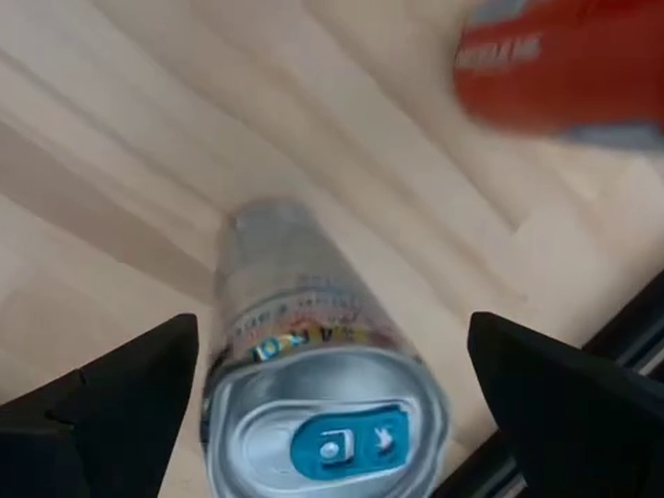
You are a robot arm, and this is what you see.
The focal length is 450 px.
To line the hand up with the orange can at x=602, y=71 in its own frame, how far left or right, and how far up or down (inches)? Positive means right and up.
[3.0, 2.3]
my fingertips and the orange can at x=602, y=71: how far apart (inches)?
4.1
